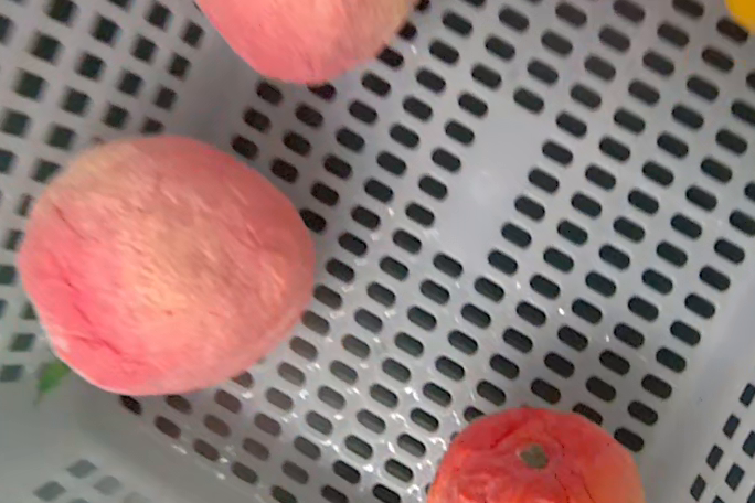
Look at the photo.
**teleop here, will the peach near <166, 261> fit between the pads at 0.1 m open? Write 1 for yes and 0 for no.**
1

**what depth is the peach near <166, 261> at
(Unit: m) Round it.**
0.19 m

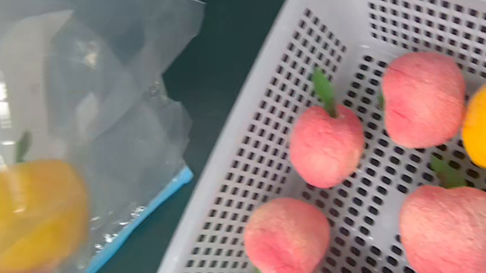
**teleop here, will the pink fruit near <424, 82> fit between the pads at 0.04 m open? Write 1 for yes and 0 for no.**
0

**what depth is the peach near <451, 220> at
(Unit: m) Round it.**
0.27 m

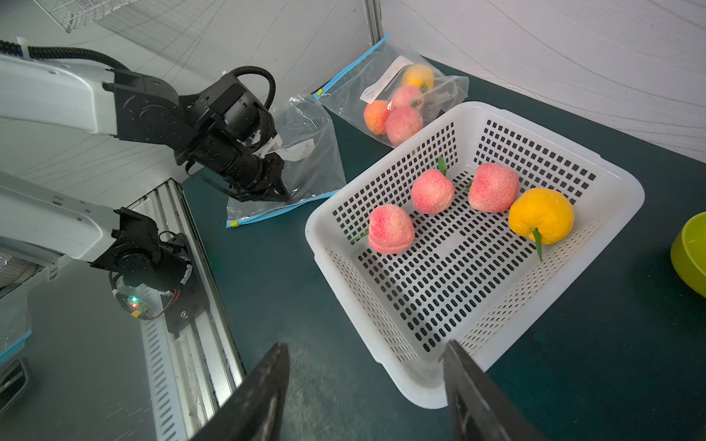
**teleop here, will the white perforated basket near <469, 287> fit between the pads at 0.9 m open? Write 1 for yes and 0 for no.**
1

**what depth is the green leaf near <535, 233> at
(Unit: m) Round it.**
0.34 m

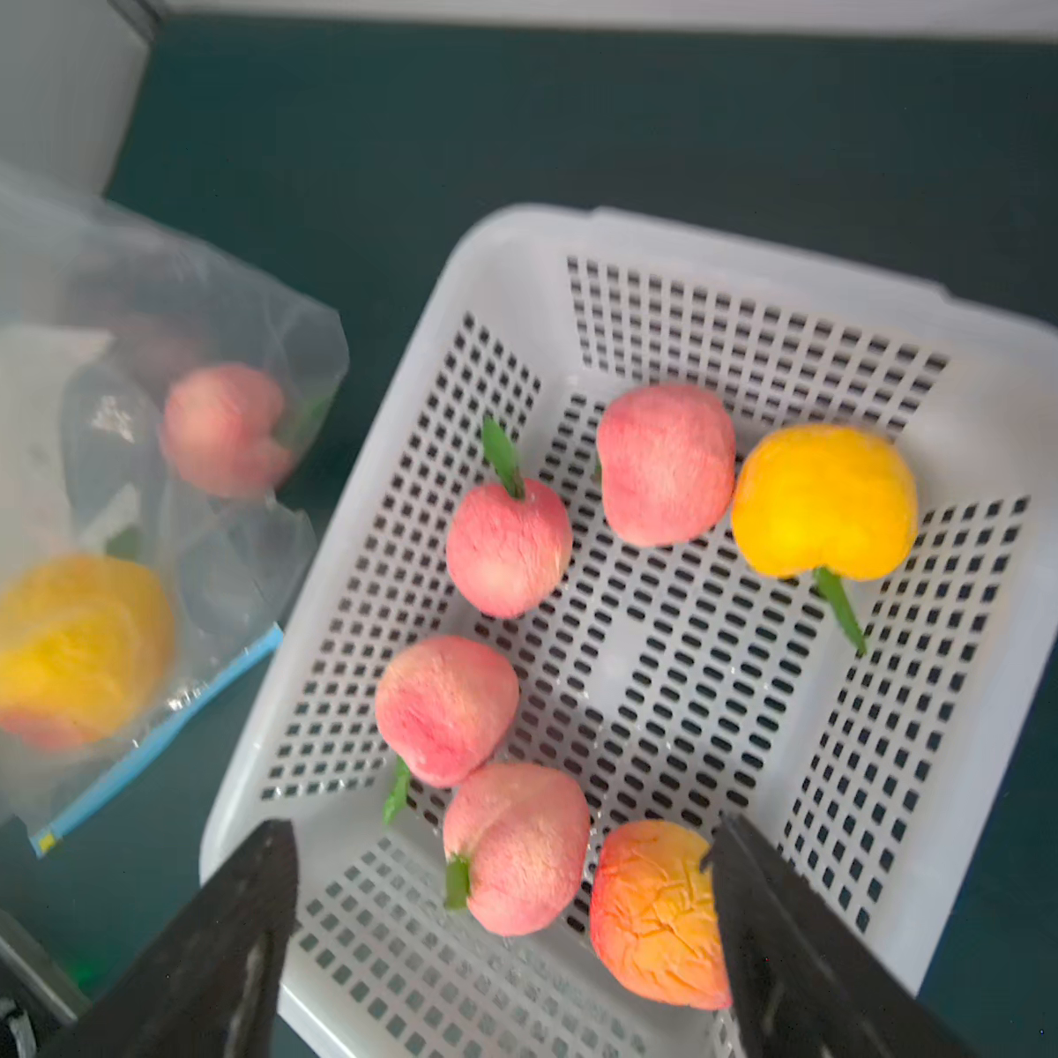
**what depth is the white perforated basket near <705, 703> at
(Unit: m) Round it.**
0.31 m

